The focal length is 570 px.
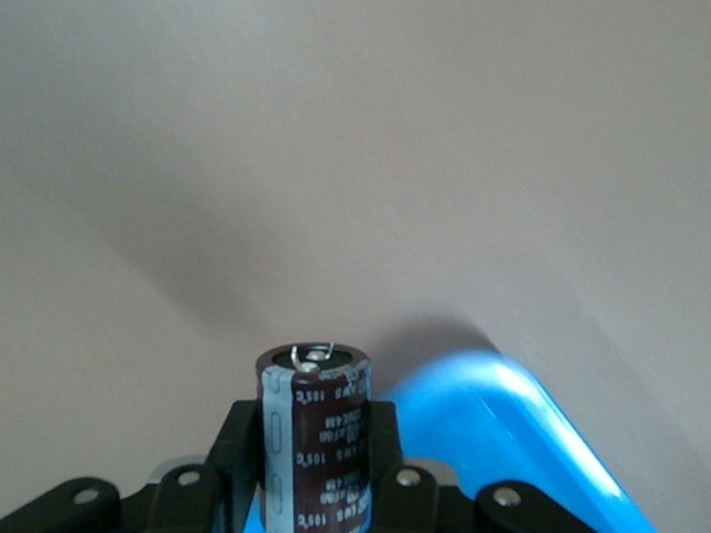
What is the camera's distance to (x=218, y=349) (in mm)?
256

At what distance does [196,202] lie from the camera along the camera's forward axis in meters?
0.246

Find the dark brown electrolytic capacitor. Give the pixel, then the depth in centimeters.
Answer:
[314, 447], 14.0 centimeters

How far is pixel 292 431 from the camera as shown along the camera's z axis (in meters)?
0.140

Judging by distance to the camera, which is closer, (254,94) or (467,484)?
(254,94)

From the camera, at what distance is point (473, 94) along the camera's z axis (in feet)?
0.812

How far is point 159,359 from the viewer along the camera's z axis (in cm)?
25.5

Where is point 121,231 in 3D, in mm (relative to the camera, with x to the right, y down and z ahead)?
(-102, -15, 245)

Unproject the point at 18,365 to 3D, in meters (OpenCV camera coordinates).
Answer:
(-0.150, 0.044, 0.250)

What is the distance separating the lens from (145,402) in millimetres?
257

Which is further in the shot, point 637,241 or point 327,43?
point 637,241

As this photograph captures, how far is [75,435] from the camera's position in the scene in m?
0.257

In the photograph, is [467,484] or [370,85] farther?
[467,484]

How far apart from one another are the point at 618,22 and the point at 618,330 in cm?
14.1

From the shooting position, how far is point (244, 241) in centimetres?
25.0

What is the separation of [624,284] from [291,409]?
0.627 feet

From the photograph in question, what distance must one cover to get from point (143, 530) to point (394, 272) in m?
0.172

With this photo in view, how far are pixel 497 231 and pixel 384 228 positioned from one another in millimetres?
51
